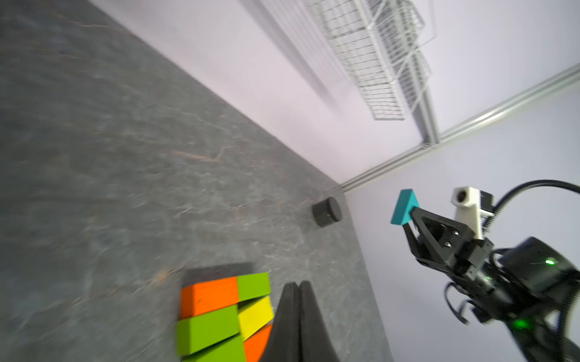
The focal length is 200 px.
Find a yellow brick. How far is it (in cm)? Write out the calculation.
Position in the image: (254, 315)
Endpoints: (249, 303), (261, 327)
Apparent size = sqrt((261 - 249)^2 + (327 - 303)^2) = 27 px
Real size: about 3.4 cm
Depth = focal length * real size / apparent size = 200 * 3.4 / 27 = 25.2 cm
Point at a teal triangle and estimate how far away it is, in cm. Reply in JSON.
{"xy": [407, 201], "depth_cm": 30.7}
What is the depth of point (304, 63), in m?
0.473
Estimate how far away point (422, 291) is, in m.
0.647
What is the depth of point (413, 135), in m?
0.749
